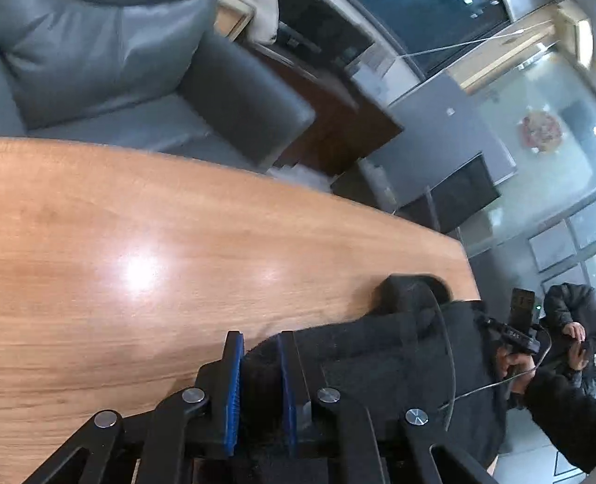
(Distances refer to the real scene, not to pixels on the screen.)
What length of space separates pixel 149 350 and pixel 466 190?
5.754 feet

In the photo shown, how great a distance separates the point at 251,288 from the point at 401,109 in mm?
2308

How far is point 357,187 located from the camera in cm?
185.4

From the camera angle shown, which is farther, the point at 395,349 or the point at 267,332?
the point at 395,349

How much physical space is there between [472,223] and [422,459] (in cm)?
214.5

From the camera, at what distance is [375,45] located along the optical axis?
4.703 feet

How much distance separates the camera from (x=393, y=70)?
169.3cm

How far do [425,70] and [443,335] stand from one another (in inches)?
88.11

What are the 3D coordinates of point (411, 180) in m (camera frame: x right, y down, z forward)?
(0.845, -0.461, 1.989)

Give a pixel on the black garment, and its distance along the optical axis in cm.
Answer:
[385, 370], 18.2 cm

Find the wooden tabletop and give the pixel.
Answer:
(63, 258)

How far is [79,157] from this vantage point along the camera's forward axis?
12.6 cm

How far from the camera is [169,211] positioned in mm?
155

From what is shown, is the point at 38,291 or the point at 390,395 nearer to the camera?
the point at 38,291

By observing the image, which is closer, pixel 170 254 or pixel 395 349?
pixel 170 254

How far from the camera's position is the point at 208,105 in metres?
0.69

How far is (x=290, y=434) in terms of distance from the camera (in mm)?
62

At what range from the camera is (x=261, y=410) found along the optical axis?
10.3 centimetres

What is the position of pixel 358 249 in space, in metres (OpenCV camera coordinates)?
(0.061, 0.007, 0.286)
